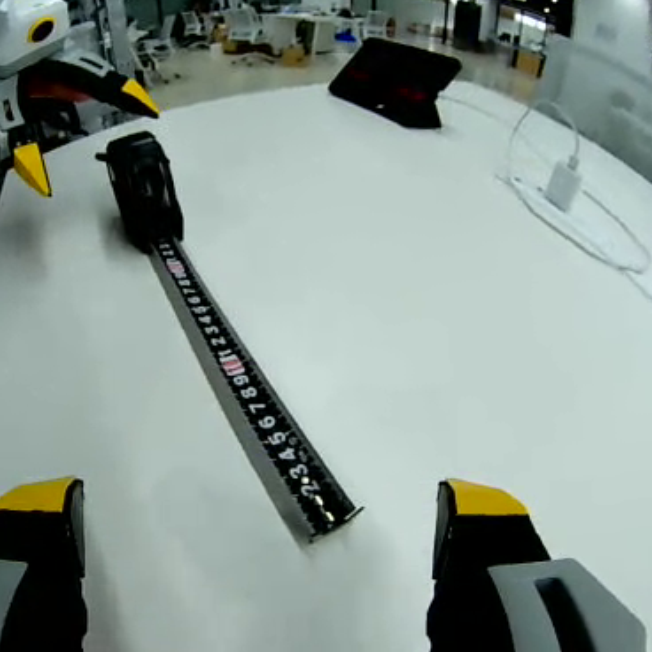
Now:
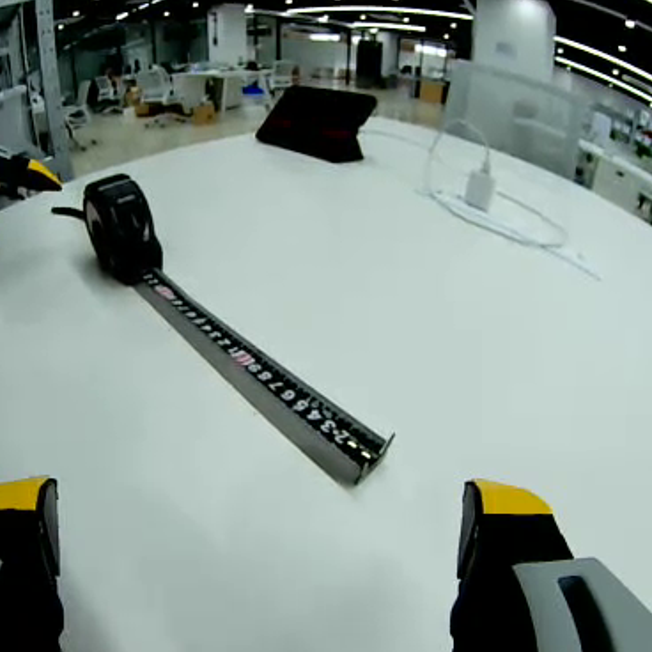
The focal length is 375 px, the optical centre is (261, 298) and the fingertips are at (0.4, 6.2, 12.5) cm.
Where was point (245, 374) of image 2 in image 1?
[227, 387]
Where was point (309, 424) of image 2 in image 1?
[277, 465]
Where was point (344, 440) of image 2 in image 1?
[311, 493]
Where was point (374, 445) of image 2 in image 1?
[342, 508]
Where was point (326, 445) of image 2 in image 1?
[289, 494]
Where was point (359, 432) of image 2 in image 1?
[330, 489]
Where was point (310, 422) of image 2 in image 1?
[280, 463]
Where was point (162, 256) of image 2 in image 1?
[181, 223]
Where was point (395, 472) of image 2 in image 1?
[360, 536]
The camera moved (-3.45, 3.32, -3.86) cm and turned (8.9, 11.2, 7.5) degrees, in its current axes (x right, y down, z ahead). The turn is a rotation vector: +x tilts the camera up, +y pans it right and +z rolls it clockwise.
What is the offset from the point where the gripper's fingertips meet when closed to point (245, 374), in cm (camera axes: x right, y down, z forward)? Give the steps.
Match in image 1: (227, 387)
Lens distortion: small
Without the rotation = (227, 387) rotated by (-8.9, -11.2, -7.5) degrees = (164, 465)
Shift in y = 465 - 374 = 91 px
Pixels from centre = 465 - 298 = 167 px
Depth = (focal length * move down - pixels from centre * move ahead) / shift = (375 * 3.32 - 167 * (-3.86)) / 91 = (1245 - (-644.62)) / 91 = 1889.62 / 91 = 20.8 cm
Right of the camera = (x - centre x) * depth / focal length = (245 - 261) * 20.8 / 375 = -0.9 cm
Down from the camera = (y - centre y) * depth / focal length = (374 - 298) * 20.8 / 375 = 4.2 cm
Offset = (right, down, depth) - fingertips = (-0.9, 4.2, 20.8) - (0.4, 6.2, 12.5) = (-1.3, -2.0, 8.3) cm
If I closed now, would that point be between the fingertips? no
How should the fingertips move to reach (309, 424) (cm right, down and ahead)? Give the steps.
Match in image 1: (277, 465)
Lens distortion: small
Without the rotation = (277, 465) rotated by (-8.9, -11.2, -7.5) degrees = (229, 543)
Shift in y = 543 - 424 = 119 px
Pixels from centre = 543 - 298 = 245 px
Depth = (focal length * move down - pixels from centre * move ahead) / shift = (375 * 3.32 - 245 * (-3.86)) / 119 = (1245 - (-945.7)) / 119 = 2190.7 / 119 = 18.4 cm
Right of the camera ≈ 2.5 cm
Down from the camera ≈ 6.4 cm
Offset = (right, down, depth) - fingertips = (2.5, 6.4, 18.4) - (0.4, 6.2, 12.5) = (2.1, 0.2, 5.9) cm
If I closed now, would that point be between the fingertips? no
